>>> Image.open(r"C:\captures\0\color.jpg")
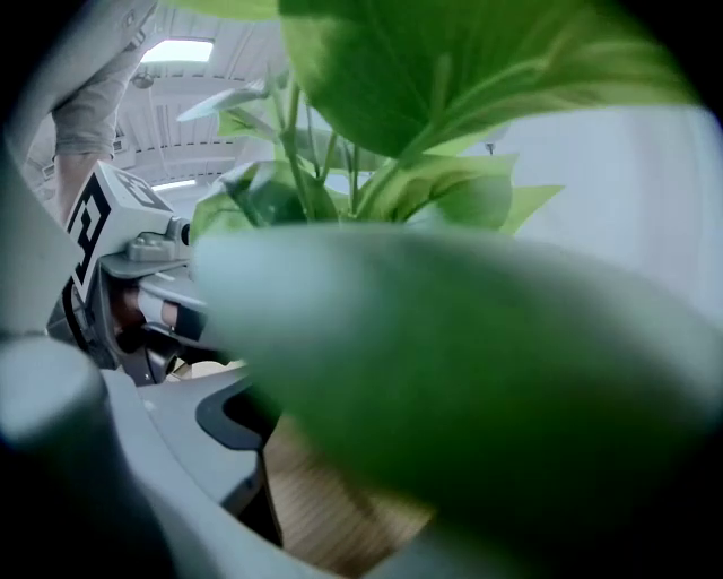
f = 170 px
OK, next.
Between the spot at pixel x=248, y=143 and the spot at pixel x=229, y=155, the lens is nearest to the spot at pixel x=248, y=143.
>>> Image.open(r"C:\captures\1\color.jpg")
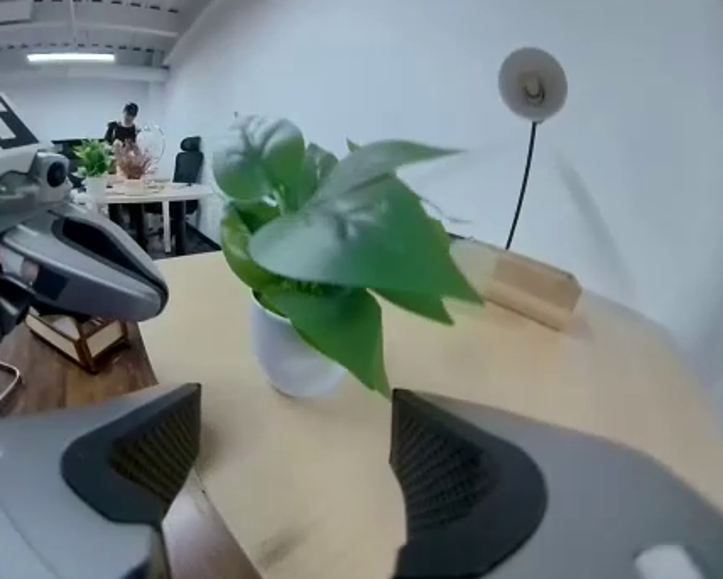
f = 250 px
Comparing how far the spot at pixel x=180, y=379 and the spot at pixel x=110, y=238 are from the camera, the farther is the spot at pixel x=180, y=379.
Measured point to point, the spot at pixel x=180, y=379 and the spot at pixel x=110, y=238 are 0.4 feet apart.
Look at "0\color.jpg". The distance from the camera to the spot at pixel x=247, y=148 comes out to 6.6 feet.
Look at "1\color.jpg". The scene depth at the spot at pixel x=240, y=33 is 4.2 feet.
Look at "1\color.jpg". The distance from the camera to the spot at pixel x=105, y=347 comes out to 2.6 feet.
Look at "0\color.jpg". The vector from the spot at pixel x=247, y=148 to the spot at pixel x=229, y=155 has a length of 2.4 feet.
